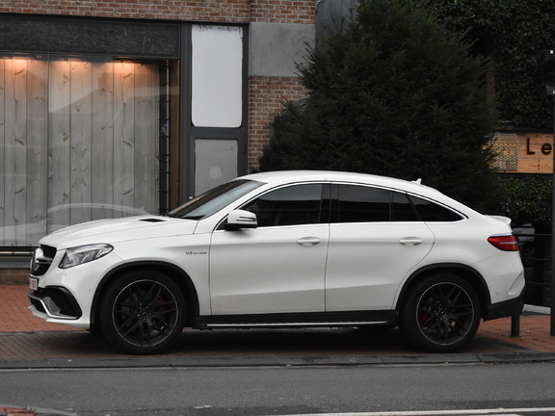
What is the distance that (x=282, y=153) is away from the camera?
14687 millimetres

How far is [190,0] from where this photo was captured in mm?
16517

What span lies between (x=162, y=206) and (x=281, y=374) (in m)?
8.66

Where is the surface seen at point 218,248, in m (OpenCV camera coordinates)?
(-0.54, 0.38, 9.13)

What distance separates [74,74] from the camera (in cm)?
1646

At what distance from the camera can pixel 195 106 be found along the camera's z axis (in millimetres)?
16626

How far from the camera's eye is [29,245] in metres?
16.3

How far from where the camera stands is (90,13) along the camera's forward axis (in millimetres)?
16175

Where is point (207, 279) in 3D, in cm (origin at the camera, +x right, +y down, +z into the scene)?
(-64, 66, 912)

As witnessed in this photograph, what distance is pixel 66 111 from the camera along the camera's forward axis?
54.0 feet

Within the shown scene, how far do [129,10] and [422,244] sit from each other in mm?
8524

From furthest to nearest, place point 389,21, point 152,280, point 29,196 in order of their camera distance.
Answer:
point 29,196 → point 389,21 → point 152,280

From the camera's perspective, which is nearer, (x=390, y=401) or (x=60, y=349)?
(x=390, y=401)

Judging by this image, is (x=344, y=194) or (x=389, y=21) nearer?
(x=344, y=194)

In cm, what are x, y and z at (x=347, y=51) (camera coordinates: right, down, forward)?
(89, -200, 1276)

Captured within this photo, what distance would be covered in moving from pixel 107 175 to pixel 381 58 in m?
5.84

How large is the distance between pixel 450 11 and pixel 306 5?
112 inches

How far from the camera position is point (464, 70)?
12.7 metres

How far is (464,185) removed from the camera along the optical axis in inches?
494

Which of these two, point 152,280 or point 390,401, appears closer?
point 390,401

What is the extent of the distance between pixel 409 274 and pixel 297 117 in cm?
443

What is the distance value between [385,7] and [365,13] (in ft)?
0.91

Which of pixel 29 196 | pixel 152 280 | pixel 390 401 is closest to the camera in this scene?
pixel 390 401
